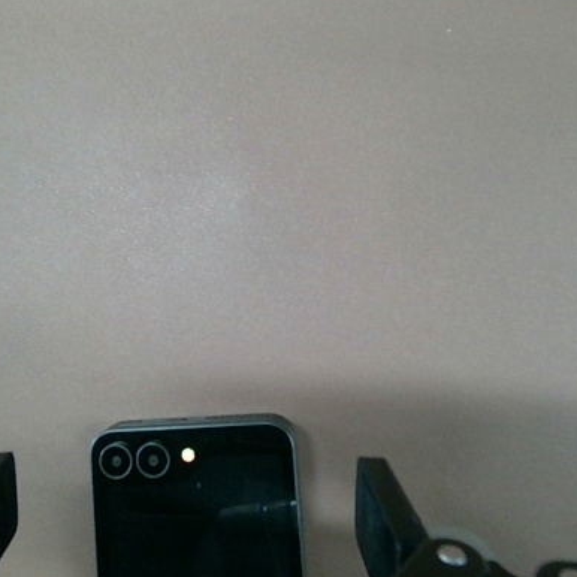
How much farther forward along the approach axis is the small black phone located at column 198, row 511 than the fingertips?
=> The small black phone located at column 198, row 511: 3.2 centimeters.
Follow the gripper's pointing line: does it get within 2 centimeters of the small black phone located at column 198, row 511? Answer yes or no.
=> no
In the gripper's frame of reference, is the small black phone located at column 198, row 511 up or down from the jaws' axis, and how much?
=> The gripper should go 3.1 centimeters down.
